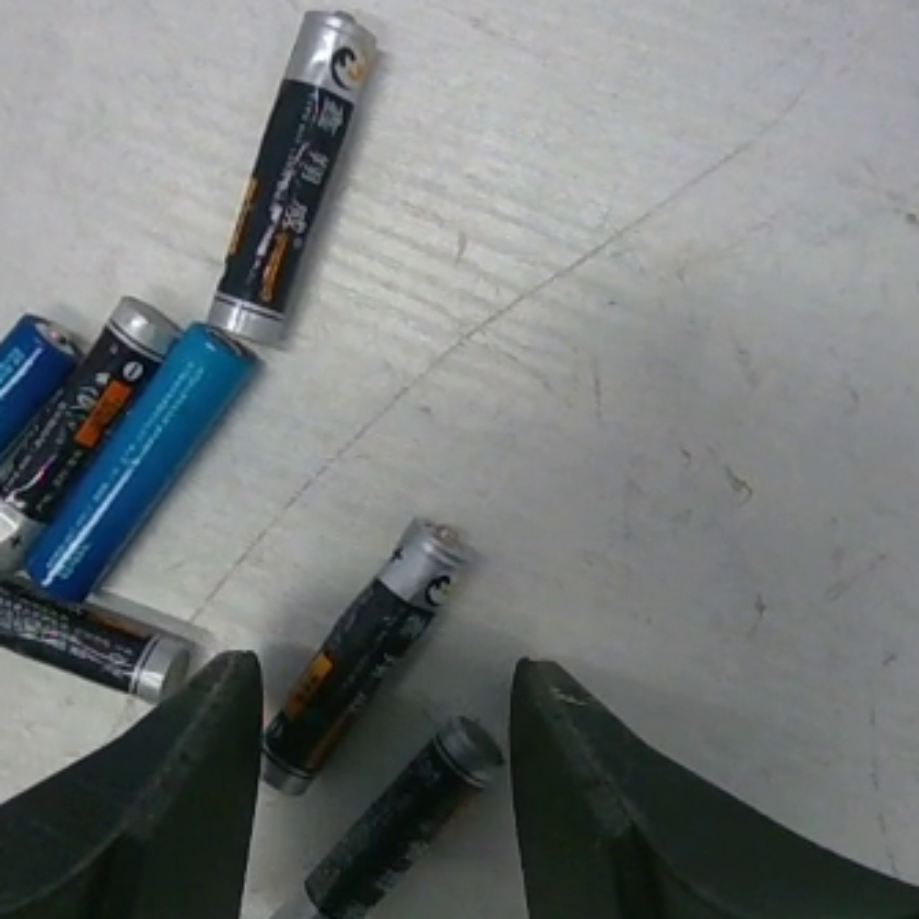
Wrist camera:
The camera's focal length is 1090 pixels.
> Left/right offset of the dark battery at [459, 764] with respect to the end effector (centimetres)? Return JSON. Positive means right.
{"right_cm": 1.1}
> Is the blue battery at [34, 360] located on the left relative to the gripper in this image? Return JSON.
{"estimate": true}
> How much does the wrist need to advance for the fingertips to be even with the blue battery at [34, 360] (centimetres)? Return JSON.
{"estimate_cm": 3.1}
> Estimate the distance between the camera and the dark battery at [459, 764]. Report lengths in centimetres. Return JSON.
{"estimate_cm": 14.8}
